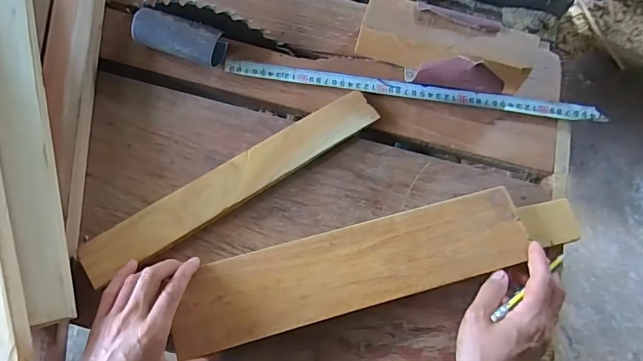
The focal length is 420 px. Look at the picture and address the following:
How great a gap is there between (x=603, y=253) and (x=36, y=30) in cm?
157.6

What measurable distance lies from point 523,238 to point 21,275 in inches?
19.19

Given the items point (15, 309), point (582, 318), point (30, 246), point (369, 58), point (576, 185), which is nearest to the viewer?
point (15, 309)

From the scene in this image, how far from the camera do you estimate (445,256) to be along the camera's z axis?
0.438m

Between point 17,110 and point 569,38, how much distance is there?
1.791 m

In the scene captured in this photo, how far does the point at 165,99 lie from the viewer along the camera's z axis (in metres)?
0.502

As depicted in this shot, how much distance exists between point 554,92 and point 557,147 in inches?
3.10

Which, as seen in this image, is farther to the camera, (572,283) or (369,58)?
(572,283)

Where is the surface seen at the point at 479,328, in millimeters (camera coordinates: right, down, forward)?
(144, 137, 397)

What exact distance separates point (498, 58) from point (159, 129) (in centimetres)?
40.2

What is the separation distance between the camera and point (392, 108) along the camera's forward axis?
0.519 meters

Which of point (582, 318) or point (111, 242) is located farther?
point (582, 318)

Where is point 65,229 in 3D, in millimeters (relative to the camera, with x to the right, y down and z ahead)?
(-259, 50, 403)

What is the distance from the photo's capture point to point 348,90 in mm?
527

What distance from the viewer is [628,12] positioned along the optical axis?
5.556 ft

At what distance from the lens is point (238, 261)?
1.353ft

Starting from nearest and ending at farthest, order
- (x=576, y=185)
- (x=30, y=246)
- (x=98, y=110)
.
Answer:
1. (x=30, y=246)
2. (x=98, y=110)
3. (x=576, y=185)

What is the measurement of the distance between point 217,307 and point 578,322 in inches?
50.31

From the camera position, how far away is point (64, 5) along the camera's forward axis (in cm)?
49.4

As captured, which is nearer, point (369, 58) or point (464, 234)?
point (464, 234)

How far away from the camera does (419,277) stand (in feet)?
1.398

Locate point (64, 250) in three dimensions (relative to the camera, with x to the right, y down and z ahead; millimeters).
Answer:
(-251, 69, 386)

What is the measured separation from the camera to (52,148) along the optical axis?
42.2 centimetres
